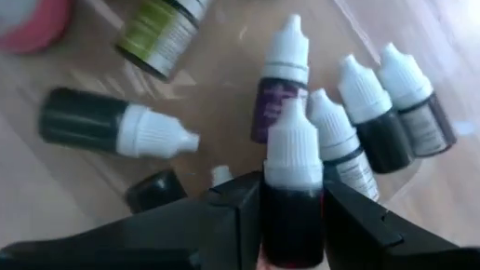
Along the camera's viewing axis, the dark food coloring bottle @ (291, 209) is 8.8 centimetres out.
